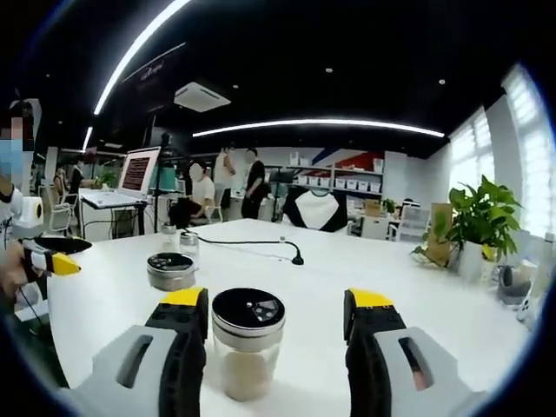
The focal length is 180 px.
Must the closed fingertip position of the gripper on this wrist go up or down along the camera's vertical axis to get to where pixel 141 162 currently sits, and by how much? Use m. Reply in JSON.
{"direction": "up", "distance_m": 0.274}

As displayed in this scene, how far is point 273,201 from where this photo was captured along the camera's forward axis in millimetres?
4178

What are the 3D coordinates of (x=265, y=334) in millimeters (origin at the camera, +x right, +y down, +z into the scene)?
(-7, 75, 90)

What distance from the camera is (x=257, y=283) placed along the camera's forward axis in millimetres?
375

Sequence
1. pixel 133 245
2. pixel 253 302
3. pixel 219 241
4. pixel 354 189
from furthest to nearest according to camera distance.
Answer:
pixel 354 189, pixel 219 241, pixel 133 245, pixel 253 302

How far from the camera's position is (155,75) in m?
0.52

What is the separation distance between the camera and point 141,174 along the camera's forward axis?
65.6cm

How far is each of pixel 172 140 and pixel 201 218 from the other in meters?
1.04

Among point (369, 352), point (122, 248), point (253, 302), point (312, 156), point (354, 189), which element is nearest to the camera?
point (369, 352)

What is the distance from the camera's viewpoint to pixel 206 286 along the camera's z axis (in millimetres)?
328

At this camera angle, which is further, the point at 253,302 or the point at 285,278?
the point at 285,278

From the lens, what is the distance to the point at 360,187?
14.249 ft

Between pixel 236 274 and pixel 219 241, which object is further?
pixel 219 241

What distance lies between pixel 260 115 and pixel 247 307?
4.19 m

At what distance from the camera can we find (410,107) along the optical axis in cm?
219.7

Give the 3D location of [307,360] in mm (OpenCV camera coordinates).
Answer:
(39, 190, 167)

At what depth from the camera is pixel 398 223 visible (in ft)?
7.51

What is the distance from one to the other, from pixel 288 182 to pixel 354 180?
1.84 m

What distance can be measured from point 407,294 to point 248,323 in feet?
1.38

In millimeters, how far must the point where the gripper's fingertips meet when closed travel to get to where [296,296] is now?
241

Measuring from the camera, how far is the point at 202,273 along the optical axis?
0.38 metres

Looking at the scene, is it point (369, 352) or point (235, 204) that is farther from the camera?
point (235, 204)

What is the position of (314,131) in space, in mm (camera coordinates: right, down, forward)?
(1010, -2069, 4572)

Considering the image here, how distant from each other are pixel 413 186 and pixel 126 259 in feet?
16.95

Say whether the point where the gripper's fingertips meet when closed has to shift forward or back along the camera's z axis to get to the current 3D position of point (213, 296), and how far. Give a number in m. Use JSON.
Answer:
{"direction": "forward", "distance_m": 0.167}

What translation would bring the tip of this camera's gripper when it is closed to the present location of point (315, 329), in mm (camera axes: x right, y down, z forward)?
(49, 131, 105)

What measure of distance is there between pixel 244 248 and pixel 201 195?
6.248 feet
